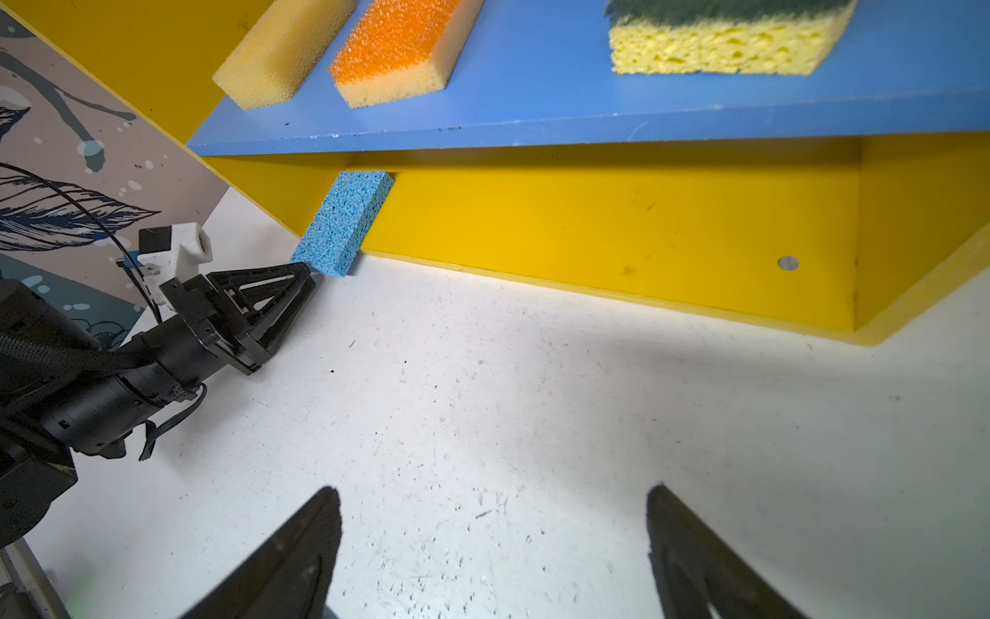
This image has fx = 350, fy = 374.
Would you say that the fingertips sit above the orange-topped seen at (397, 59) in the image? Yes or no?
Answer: no
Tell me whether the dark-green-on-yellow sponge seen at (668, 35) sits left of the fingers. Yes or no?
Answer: no
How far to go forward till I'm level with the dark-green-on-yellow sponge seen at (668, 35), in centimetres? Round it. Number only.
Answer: 8
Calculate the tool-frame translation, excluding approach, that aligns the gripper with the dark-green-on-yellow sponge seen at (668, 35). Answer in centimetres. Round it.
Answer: right by 6 / up by 11
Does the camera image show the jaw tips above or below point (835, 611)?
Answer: above
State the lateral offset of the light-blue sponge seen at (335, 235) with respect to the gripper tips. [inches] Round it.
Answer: left by 7
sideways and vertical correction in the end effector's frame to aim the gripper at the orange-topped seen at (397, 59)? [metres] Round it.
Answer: left by 0.05 / up by 0.11
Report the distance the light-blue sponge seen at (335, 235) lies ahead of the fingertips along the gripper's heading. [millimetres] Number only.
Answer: 296
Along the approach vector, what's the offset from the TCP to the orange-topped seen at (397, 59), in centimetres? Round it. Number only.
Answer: 15
